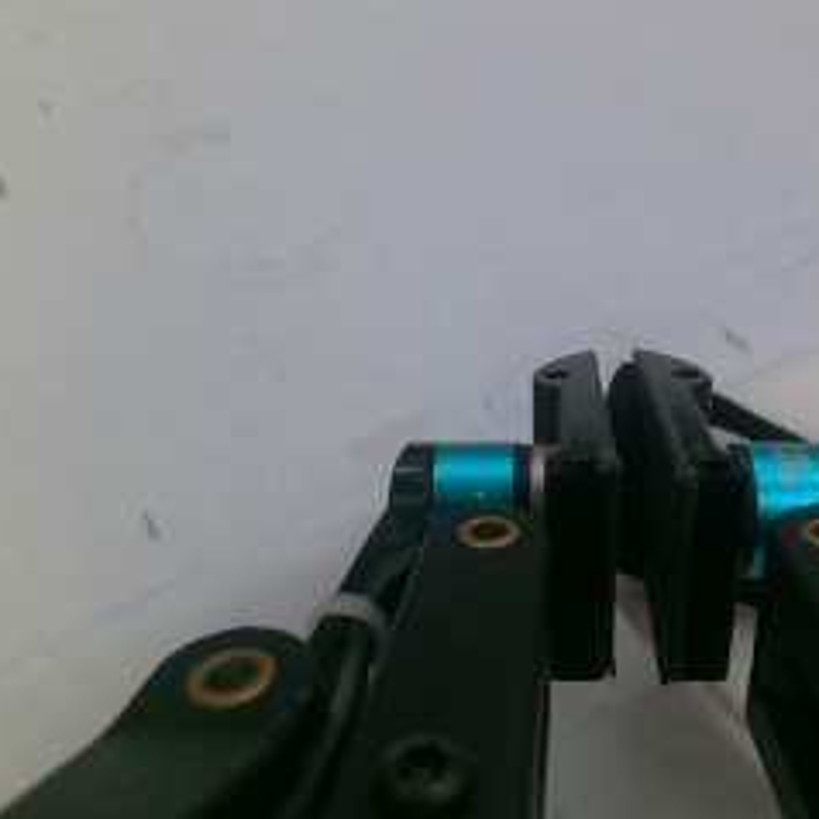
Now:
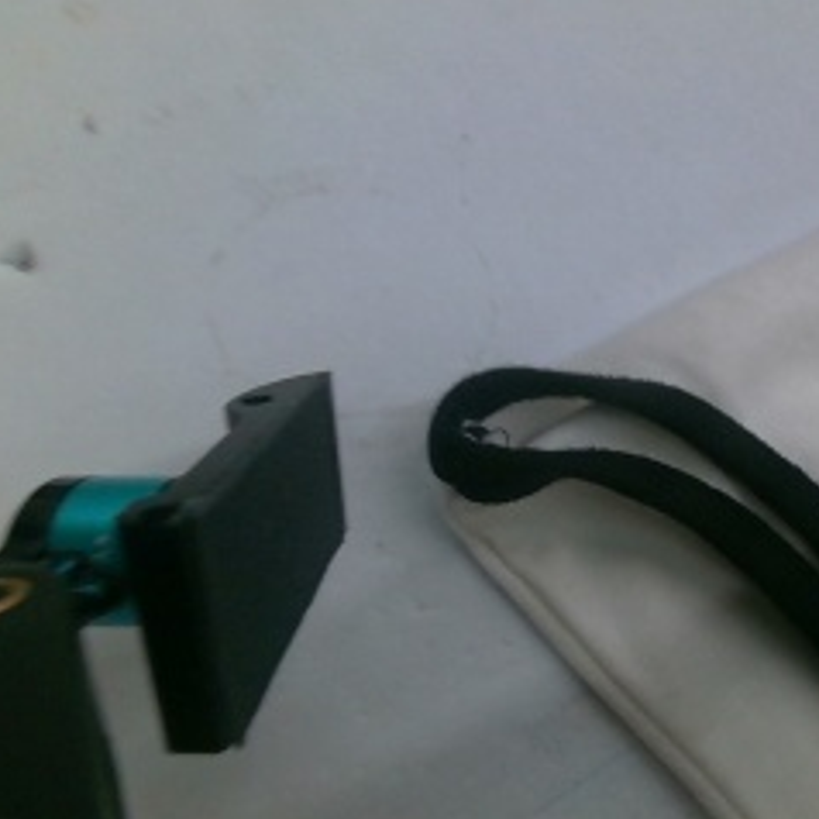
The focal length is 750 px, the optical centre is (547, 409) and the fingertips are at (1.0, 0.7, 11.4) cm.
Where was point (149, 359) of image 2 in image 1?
[87, 244]
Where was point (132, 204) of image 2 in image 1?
[75, 153]
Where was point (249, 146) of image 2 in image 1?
[164, 114]
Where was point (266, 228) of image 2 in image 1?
[175, 163]
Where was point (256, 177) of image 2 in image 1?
[168, 133]
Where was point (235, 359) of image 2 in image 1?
[151, 242]
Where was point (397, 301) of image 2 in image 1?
[272, 202]
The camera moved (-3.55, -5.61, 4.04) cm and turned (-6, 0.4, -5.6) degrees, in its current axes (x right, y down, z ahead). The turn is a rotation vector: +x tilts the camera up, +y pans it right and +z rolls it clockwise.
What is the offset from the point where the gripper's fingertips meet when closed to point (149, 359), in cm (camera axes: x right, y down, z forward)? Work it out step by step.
In image 1: (87, 244)
Lens distortion: small
Corrected for the turn = (87, 244) rotated by (6, -0.4, 5.6) degrees = (88, 112)
Disparity in y = 112 - 359 = -247 px
Pixels from centre = 112 - 409 = -297 px
Depth = (focal length · move down - pixels from centre · move ahead) / disparity = (750 · (-5.61) - (-297) · 4.04) / (-247) = (-4207.5 - (-1199.88)) / (-247) = -3007.62 / (-247) = 12.2 cm
Right of the camera = (x - centre x) · depth / focal length = (149 - 547) · 12.2 / 750 = -6.5 cm
Down from the camera = (y - centre y) · depth / focal length = (359 - 409) · 12.2 / 750 = -0.8 cm
Offset = (right, down, depth) - fingertips = (-6.5, -0.8, 12.2) - (1.0, 0.7, 11.4) = (-7.5, -1.5, 0.8) cm
Between the fingers? no
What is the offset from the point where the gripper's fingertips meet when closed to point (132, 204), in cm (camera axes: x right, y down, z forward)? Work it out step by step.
In image 1: (75, 153)
Lens distortion: small
Corrected for the turn = (75, 153) rotated by (6, -0.4, 5.6) degrees = (78, 12)
Disparity in y = 12 - 204 = -192 px
Pixels from centre = 12 - 409 = -397 px
Depth = (focal length · move down - pixels from centre · move ahead) / disparity = (750 · (-5.61) - (-397) · 4.04) / (-192) = (-4207.5 - (-1603.88)) / (-192) = -2603.62 / (-192) = 13.6 cm
Right of the camera = (x - centre x) · depth / focal length = (132 - 547) · 13.6 / 750 = -7.5 cm
Down from the camera = (y - centre y) · depth / focal length = (204 - 409) · 13.6 / 750 = -3.7 cm
Offset = (right, down, depth) - fingertips = (-7.5, -3.7, 13.6) - (1.0, 0.7, 11.4) = (-8.5, -4.4, 2.2) cm
Between the fingers? no
